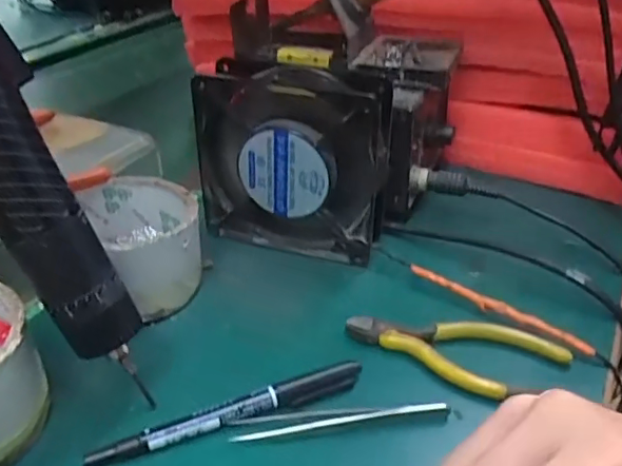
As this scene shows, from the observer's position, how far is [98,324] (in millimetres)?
266

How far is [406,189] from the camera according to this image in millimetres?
425

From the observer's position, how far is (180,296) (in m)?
0.359

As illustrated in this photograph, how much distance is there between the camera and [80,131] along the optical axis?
43.5 centimetres

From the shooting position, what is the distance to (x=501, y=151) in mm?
502

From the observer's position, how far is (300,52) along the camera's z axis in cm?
42.2

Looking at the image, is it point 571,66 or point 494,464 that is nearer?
point 494,464

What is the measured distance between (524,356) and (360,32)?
0.825ft

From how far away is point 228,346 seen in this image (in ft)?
1.120

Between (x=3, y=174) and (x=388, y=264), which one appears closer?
(x=3, y=174)

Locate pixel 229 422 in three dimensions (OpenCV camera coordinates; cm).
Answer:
(-4.0, 9.2, 29.1)

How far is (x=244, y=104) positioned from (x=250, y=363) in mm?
155

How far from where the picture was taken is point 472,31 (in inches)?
18.54

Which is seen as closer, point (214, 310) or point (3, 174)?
point (3, 174)

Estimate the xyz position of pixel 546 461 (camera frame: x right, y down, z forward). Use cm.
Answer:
(6.7, 6.5, 17.0)

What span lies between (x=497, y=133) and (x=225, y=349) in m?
0.300

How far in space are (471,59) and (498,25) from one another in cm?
3.5

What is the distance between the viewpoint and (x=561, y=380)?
326mm

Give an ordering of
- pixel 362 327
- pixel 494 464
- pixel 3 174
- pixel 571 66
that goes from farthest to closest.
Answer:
pixel 571 66 > pixel 362 327 > pixel 3 174 > pixel 494 464

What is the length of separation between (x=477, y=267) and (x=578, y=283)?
0.062 m

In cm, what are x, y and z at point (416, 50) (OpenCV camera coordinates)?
(7.9, -13.7, 44.9)

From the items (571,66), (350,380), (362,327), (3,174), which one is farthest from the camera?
(571,66)

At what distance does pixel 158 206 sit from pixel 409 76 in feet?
0.620
